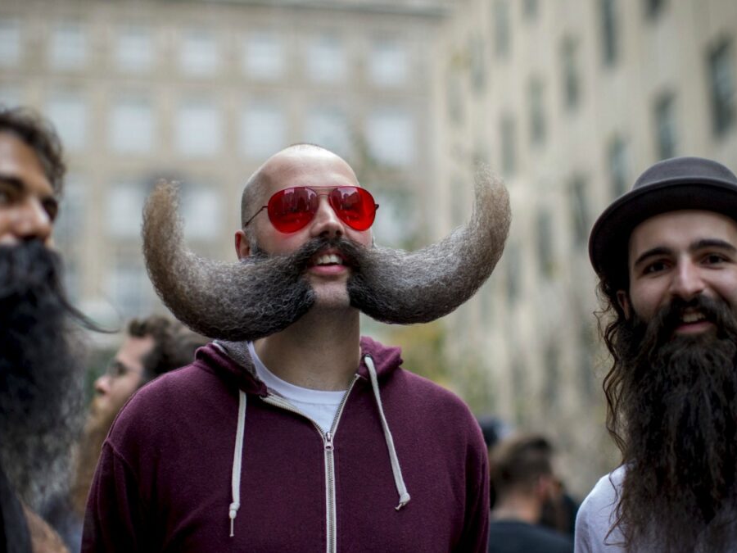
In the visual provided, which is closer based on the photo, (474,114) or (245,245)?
(245,245)

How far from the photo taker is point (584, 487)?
19815mm

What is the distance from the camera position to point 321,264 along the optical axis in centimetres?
324

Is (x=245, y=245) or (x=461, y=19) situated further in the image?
(x=461, y=19)

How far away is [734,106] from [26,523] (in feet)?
52.0

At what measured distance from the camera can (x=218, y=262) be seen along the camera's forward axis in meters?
3.34

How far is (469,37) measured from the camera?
30.6 m

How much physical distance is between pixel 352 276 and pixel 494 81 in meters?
26.0

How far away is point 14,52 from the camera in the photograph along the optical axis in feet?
163

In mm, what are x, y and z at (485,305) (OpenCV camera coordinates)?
(2972, 752, 27558)

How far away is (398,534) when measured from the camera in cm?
303

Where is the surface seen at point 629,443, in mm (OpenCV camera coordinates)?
(835, 535, 3477)

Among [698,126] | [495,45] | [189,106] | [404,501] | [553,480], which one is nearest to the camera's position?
[404,501]

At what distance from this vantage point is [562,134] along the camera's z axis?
78.6ft

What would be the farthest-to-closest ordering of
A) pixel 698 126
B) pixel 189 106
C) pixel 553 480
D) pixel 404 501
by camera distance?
pixel 189 106 → pixel 698 126 → pixel 553 480 → pixel 404 501

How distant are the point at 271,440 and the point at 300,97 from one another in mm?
49965

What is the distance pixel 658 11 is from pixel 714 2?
7.03 feet

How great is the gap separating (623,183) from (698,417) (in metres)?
18.3

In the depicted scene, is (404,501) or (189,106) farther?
(189,106)

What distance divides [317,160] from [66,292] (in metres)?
0.87

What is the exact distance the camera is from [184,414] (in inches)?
124

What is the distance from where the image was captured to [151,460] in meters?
3.07

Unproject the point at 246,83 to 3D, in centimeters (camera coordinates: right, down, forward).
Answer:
(-589, -929, 5164)
